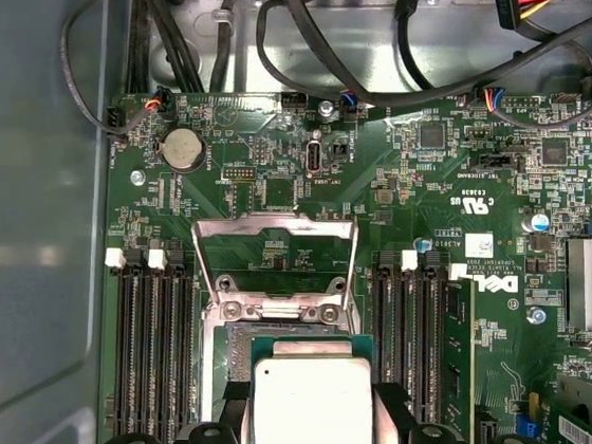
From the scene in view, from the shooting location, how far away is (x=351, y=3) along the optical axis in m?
0.23

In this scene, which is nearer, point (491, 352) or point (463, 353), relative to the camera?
point (463, 353)

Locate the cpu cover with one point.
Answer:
(272, 226)

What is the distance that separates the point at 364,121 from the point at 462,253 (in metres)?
0.08

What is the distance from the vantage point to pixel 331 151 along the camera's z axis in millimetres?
204

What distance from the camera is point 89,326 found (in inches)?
7.81

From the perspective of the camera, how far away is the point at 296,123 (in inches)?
8.24

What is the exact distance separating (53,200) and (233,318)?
0.10 meters

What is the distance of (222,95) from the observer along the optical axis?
0.694ft

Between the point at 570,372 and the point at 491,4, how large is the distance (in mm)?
190

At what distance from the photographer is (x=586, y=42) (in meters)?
0.21

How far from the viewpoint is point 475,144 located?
0.21 metres

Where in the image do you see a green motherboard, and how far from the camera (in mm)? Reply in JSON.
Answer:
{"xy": [292, 188], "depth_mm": 207}

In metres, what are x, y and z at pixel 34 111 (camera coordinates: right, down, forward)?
(-0.101, -0.043, 0.156)

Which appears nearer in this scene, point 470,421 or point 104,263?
point 470,421

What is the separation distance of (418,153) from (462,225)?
4.1 cm

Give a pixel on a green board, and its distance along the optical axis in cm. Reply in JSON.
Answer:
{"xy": [259, 173], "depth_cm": 20.8}

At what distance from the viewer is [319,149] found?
0.639 ft

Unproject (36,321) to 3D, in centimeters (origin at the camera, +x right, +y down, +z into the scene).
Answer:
(-10.2, 3.9, 16.0)
